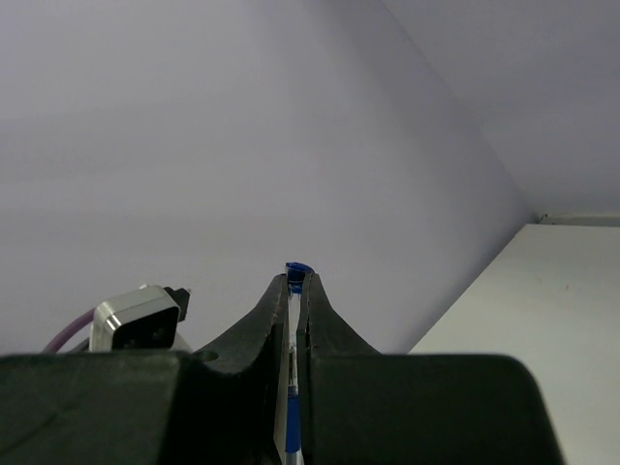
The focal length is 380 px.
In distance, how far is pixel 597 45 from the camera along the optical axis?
477 mm

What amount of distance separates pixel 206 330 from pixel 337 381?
649 mm

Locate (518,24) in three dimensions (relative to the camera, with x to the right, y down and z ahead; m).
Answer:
(0.291, -0.297, 0.533)

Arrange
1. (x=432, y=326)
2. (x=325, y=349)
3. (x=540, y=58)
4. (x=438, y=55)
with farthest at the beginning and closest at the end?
(x=432, y=326) > (x=438, y=55) > (x=540, y=58) > (x=325, y=349)

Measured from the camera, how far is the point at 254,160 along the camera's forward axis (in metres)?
0.644

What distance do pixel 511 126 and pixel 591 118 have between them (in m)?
0.139

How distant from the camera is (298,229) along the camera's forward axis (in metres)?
0.669

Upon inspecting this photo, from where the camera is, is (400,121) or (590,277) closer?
(590,277)

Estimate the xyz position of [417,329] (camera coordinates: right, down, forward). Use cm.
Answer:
(20.3, 18.2, 73.6)

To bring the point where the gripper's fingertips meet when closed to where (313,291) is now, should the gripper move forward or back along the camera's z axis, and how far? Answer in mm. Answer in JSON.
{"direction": "back", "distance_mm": 26}

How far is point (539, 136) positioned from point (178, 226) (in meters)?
0.624

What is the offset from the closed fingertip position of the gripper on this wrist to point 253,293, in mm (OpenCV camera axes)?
(-95, 80, 506)

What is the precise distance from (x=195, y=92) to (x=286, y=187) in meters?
0.211

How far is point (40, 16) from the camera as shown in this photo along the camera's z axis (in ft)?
1.813

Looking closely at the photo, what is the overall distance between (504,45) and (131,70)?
1.879ft

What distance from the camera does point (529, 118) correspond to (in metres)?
0.636

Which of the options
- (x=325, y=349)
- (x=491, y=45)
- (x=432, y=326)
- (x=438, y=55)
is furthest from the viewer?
(x=432, y=326)

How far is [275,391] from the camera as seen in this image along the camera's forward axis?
2.78 inches

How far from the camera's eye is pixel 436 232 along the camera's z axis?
2.418ft

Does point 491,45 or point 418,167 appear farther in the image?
point 418,167

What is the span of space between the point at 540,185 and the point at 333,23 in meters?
0.489

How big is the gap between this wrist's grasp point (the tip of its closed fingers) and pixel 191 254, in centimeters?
51.3

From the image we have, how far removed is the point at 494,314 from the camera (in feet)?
2.057

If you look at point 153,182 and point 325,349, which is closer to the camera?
point 325,349

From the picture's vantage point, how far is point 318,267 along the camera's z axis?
0.681 m

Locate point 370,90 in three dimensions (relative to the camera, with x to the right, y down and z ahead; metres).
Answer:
(0.106, -0.261, 0.690)

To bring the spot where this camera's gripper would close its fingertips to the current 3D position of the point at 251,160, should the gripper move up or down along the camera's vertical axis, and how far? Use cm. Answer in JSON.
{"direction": "up", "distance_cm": 14.5}
